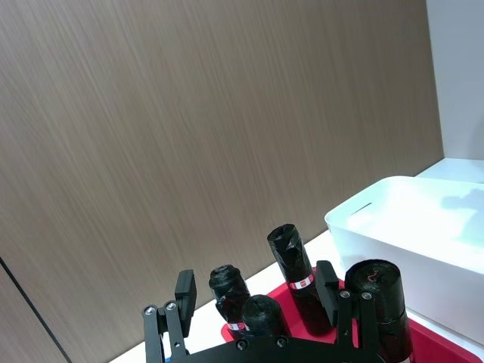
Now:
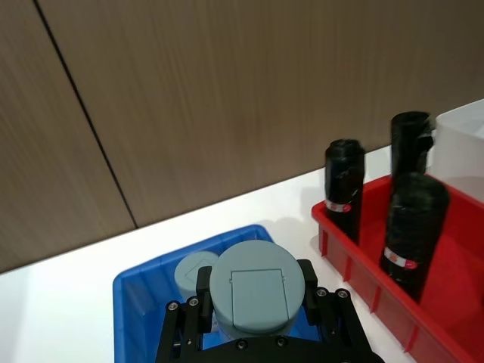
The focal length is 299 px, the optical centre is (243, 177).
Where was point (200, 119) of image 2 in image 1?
[125, 261]
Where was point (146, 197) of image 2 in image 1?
[87, 344]
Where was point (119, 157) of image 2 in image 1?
[55, 313]
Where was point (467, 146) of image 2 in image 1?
[350, 238]
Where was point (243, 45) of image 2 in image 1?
[150, 194]
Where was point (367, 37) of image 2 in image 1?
[259, 160]
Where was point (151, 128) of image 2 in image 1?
[81, 279]
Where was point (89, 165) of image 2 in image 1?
[25, 327]
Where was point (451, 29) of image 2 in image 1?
[331, 136]
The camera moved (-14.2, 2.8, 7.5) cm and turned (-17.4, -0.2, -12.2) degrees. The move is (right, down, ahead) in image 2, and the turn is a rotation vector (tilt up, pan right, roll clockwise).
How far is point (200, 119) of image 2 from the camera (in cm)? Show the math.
In image 1: (125, 261)
Lens distortion: small
Corrected for the turn = (125, 261) rotated by (17.4, 0.2, 12.2) degrees = (124, 143)
Parallax in x = 124 - 200 = -76 px
Pixels from centre = 124 - 243 = -119 px
Depth = (focal length · move right - pixels from centre · move ahead) / parallax = (299 · (-14.2) - (-119) · 7.5) / (-76) = (-4245.8 - (-892.5)) / (-76) = -3353.3 / (-76) = 44.1 cm
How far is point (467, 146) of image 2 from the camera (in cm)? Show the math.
In image 1: (350, 238)
Lens distortion: small
Corrected for the turn = (350, 238) rotated by (17.4, 0.2, 12.2) degrees = (343, 168)
Parallax in x = 343 - 467 = -124 px
Pixels from centre = 343 - 243 = 100 px
Depth = (focal length · move right - pixels from centre · move ahead) / parallax = (299 · (-14.2) - 100 · 7.5) / (-124) = (-4245.8 - 750) / (-124) = -4995.8 / (-124) = 40.3 cm
